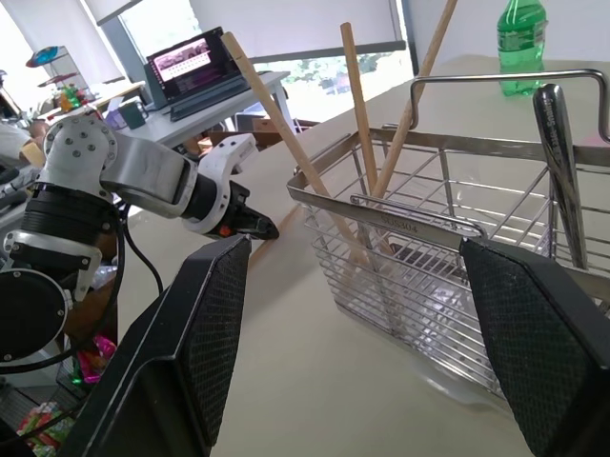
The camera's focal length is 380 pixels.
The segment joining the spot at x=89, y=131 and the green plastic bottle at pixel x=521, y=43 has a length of fifty-nine centimetres.
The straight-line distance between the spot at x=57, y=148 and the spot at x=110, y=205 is six centimetres.
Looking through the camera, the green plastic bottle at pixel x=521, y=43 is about fifty-five centimetres away.
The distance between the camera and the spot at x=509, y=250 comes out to eight centimetres.
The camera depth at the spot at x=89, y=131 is thirty centimetres.
